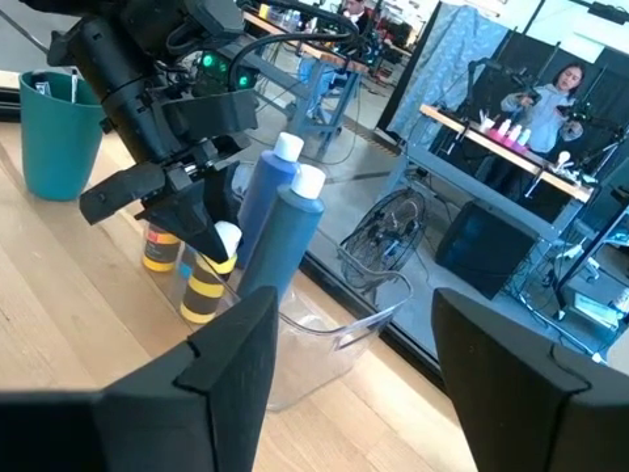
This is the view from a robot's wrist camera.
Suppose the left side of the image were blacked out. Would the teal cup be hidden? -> Yes
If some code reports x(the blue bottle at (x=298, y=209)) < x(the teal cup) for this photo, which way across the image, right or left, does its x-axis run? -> Left
